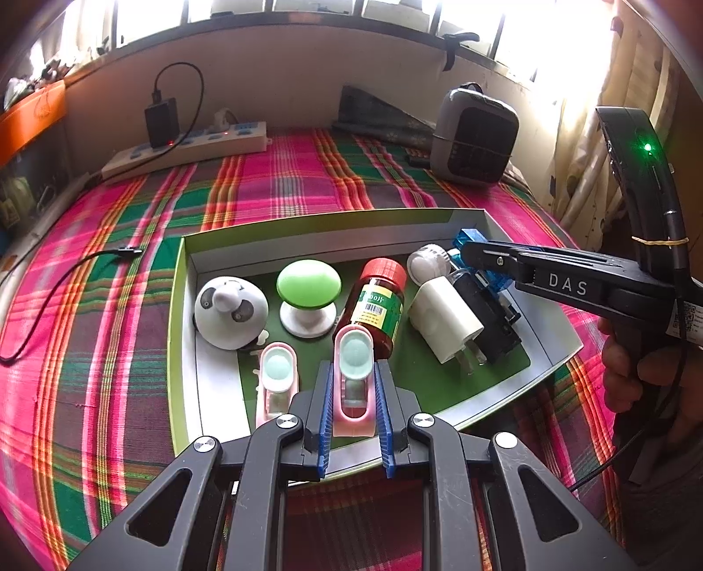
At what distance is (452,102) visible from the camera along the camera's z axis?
0.802 ft

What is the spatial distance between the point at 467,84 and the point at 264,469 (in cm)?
43.5

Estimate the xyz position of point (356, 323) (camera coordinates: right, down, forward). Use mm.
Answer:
(3, 12, 129)

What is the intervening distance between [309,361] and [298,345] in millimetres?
12

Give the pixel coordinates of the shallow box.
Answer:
(553, 346)

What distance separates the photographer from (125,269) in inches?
6.38

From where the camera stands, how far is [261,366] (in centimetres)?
11.7

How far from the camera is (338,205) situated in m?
0.242

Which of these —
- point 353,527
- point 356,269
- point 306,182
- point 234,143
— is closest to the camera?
point 353,527

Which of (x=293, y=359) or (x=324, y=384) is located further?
(x=293, y=359)

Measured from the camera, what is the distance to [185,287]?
0.137 metres

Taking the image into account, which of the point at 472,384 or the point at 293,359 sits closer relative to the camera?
the point at 293,359

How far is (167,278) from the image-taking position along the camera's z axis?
0.163 metres

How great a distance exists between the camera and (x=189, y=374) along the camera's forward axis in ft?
0.377

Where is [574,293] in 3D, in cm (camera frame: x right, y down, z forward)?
(9.2, -0.2, 8.3)

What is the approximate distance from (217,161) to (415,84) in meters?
0.353

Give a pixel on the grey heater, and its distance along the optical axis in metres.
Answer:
(472,136), 0.266 metres

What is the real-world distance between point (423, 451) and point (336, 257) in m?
0.147

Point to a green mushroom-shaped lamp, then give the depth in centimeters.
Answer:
[308, 291], 13.4 centimeters

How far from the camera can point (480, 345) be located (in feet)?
0.506

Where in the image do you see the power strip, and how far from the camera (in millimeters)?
[189,146], 265 millimeters

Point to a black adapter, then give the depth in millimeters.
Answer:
(488, 316), 153 millimeters

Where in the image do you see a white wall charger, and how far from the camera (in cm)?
[444, 320], 13.9 cm
